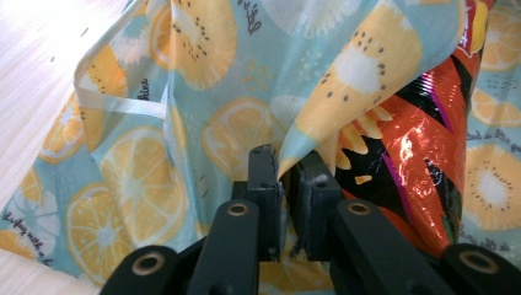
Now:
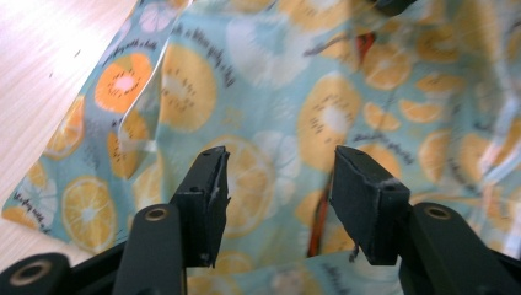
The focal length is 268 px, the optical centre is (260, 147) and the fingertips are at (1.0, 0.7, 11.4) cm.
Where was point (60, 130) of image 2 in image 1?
[63, 124]
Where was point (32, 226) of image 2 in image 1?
[28, 256]
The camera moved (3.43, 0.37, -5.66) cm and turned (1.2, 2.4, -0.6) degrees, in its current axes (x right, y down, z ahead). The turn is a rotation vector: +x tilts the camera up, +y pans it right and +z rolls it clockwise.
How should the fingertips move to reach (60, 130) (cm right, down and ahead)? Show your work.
Match in image 1: (63, 124)
Lens distortion: small
With the camera's turn undone = (63, 124) rotated by (-1.2, -2.4, 0.6) degrees = (46, 127)
Disparity in x = 46 - 60 = -14 px
Pixels from centre = 46 - 260 = -214 px
Depth = (focal length * move right - pixels from centre * move ahead) / disparity = (268 * 3.43 - (-214) * (-5.66)) / (-14) = (919.24 - 1211.24) / (-14) = -292 / (-14) = 20.9 cm
Right of the camera: about -15.8 cm
Down from the camera: about -1.3 cm
Offset = (right, down, depth) - fingertips = (-15.8, -1.3, 20.9) - (1.0, 0.7, 11.4) = (-16.8, -2.0, 9.5) cm
Between the fingers? no
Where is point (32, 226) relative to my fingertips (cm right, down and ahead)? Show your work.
Match in image 1: (28, 256)
Lens distortion: small
With the camera's turn undone = (28, 256) rotated by (-1.2, -2.4, 0.6) degrees = (4, 264)
Disparity in y = 264 - 226 = 38 px
Pixels from centre = 264 - 147 = 117 px
Depth = (focal length * move down - pixels from centre * move ahead) / disparity = (268 * 0.37 - 117 * (-5.66)) / 38 = (99.16 - (-662.22)) / 38 = 761.38 / 38 = 20.0 cm
Right of the camera: about -17.2 cm
Down from the camera: about 6.0 cm
Offset = (right, down, depth) - fingertips = (-17.2, 6.0, 20.0) - (1.0, 0.7, 11.4) = (-18.2, 5.3, 8.6) cm
Between the fingers? no
